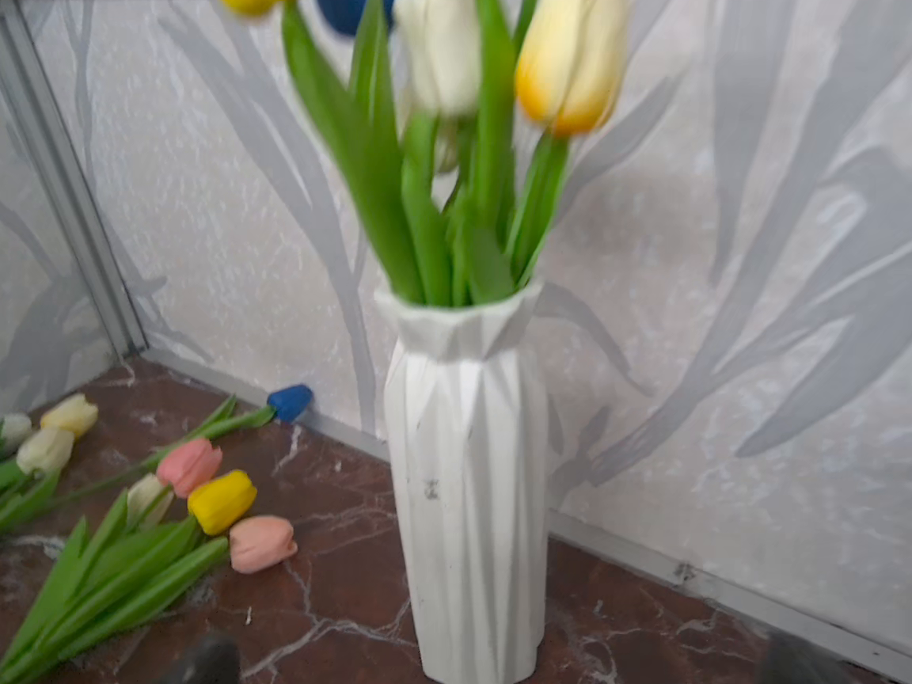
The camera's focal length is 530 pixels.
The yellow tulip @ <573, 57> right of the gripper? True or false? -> true
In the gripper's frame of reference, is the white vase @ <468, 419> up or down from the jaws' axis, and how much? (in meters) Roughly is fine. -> down by 0.04 meters
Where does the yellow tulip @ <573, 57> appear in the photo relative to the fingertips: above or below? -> above
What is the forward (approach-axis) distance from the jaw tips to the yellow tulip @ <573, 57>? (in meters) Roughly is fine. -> 0.12 meters
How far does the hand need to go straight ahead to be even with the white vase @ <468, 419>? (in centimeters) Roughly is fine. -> 12 centimeters
